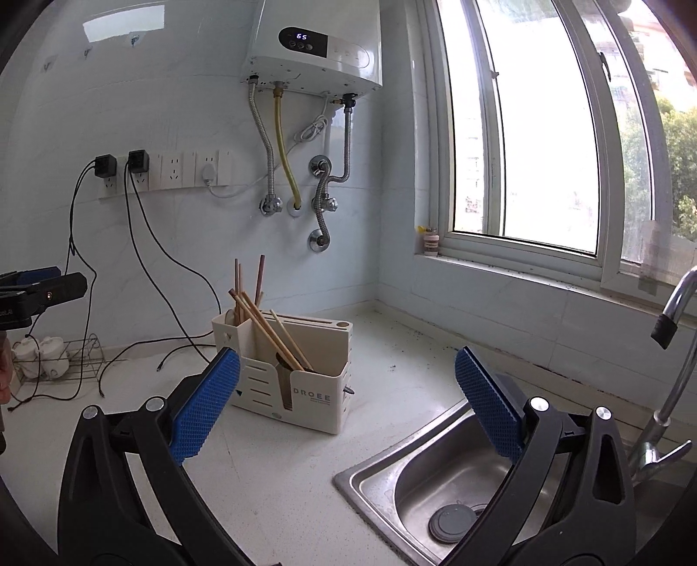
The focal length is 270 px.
farther from camera: the spot at (x=296, y=240) or the spot at (x=150, y=146)? -> The spot at (x=296, y=240)
farther from camera: the spot at (x=289, y=424) or the spot at (x=431, y=55)? -> The spot at (x=431, y=55)
Please tell me the depth of the spot at (x=118, y=318) as seen from the camera. (Unit: centimetres) -> 47.8 cm
Give me the range from the camera to the spot at (x=276, y=183). (Unit: centimetres) -> 64.0 cm
In this photo, does the spot at (x=474, y=301) lie less than 40 cm from the point the shot was taken from? -> No
